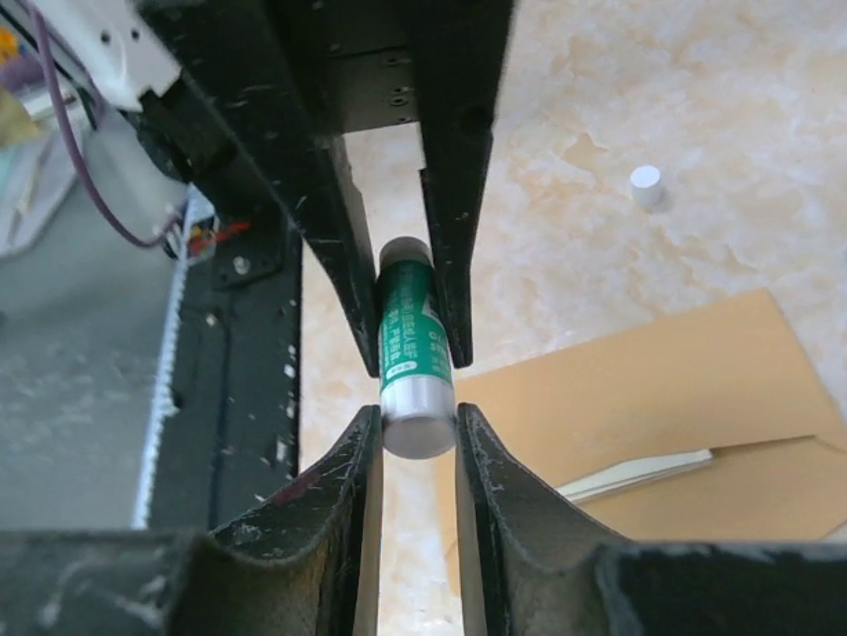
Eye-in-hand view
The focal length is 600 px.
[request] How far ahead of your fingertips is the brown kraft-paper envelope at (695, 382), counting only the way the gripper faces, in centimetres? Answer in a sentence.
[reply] The approach-axis offset between the TCP and the brown kraft-paper envelope at (695, 382) is 11.6 cm.
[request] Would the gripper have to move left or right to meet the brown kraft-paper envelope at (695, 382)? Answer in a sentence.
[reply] In this image, the brown kraft-paper envelope at (695, 382) sits on the gripper's right.
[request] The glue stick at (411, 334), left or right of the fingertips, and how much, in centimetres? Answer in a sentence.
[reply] The lateral offset of the glue stick at (411, 334) from the gripper fingertips is 0.3 cm left.
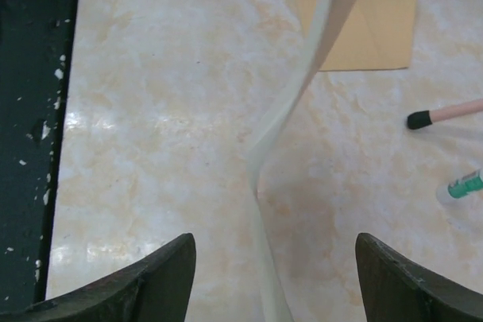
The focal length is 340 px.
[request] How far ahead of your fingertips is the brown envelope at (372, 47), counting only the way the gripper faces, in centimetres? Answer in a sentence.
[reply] The approach-axis offset between the TCP and the brown envelope at (372, 47) is 33.2 cm.
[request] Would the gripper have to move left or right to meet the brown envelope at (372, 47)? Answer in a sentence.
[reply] In this image, the brown envelope at (372, 47) sits on the gripper's right.
